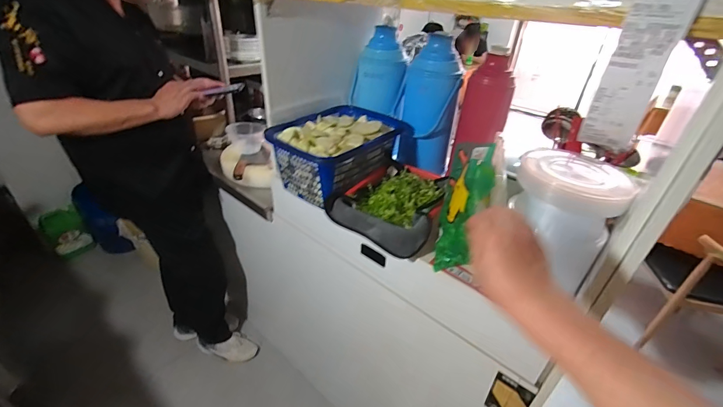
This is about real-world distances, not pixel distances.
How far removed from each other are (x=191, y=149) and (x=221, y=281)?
2.236 feet

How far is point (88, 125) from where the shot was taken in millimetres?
846

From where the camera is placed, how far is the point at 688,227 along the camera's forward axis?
5.077ft

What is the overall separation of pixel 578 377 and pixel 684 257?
1850 millimetres

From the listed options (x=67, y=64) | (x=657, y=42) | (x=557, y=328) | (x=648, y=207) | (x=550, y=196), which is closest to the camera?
(x=557, y=328)

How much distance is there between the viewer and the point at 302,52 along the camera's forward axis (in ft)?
3.003

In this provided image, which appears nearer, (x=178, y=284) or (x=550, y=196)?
(x=550, y=196)

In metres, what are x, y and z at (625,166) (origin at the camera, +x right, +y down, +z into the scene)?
(0.536, -0.075, 0.678)

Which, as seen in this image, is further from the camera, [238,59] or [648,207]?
[238,59]

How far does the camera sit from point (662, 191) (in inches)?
16.10

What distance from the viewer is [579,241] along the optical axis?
0.570 meters

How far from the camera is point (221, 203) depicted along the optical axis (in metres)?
1.373

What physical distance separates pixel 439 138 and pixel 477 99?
0.143m

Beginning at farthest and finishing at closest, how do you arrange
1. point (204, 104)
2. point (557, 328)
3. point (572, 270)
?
point (204, 104) > point (572, 270) > point (557, 328)

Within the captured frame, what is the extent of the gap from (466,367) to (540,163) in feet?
3.082

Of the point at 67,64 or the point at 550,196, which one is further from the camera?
the point at 67,64

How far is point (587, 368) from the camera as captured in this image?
0.279 metres

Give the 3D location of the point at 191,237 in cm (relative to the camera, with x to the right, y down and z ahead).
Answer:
(-72.3, 14.3, 142.2)

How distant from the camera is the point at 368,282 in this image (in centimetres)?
142.6

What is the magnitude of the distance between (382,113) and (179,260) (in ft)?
3.619

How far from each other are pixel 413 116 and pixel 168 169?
0.833m

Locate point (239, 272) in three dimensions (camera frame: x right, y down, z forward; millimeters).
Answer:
(-568, 318, 1555)

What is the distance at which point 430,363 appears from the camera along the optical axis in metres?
1.274
